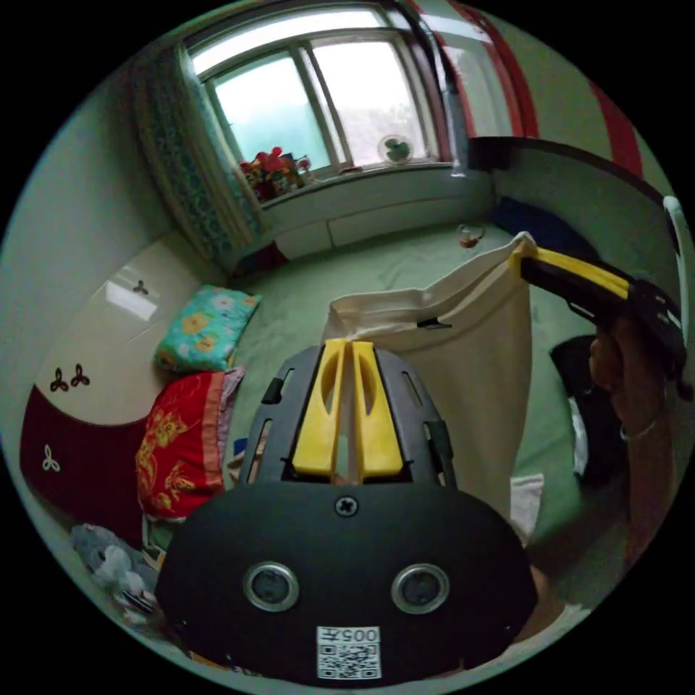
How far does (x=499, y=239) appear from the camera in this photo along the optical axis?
960 mm

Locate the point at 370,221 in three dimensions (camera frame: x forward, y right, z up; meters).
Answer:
(1.230, 0.134, 0.897)

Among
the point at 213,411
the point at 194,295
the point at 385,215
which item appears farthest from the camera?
the point at 385,215

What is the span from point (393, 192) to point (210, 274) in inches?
53.93

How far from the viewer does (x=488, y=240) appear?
0.97m

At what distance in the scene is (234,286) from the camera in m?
1.31

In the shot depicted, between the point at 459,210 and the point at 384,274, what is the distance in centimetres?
96.7

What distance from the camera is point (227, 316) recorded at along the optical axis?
2.786 ft

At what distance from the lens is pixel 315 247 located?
131.3 cm

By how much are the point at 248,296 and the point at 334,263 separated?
0.53 metres

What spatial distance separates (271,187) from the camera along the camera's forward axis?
3.261 feet

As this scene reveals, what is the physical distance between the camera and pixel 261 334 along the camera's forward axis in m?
0.87

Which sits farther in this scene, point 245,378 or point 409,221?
point 409,221

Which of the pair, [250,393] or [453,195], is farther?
[453,195]

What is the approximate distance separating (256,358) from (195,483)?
0.51 m

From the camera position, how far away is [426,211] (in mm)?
1197

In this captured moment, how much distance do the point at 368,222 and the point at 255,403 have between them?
51.12 inches

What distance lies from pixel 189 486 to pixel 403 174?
1850mm

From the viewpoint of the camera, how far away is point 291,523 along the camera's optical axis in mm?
41

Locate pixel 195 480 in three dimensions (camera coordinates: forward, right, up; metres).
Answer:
(0.413, -0.451, -0.369)

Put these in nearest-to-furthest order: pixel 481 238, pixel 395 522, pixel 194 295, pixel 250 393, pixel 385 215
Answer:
pixel 395 522 → pixel 250 393 → pixel 194 295 → pixel 481 238 → pixel 385 215

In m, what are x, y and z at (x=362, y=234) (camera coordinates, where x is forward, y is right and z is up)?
(1.287, 0.081, 0.829)

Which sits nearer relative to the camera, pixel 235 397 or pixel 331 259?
pixel 235 397
